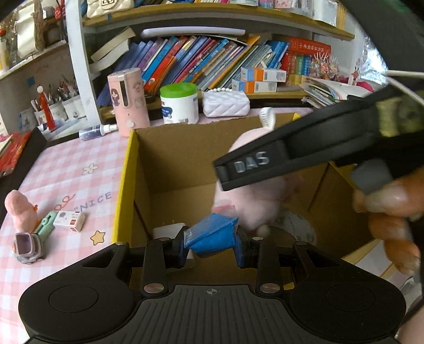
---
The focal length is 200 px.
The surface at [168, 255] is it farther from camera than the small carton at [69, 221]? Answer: Nope.
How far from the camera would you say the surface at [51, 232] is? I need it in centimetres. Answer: I'd estimate 24.8 centimetres.
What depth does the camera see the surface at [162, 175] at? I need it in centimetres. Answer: Somewhere near 29.1 centimetres.
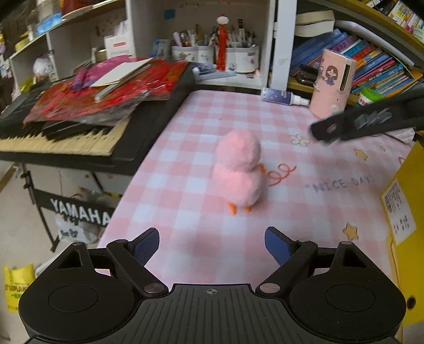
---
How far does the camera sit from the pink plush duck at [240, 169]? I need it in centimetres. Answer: 19.0 centimetres from the camera.
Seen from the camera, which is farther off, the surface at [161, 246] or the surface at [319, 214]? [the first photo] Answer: That's the surface at [319, 214].
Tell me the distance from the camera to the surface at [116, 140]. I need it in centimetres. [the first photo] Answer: The depth is 45.5 centimetres.
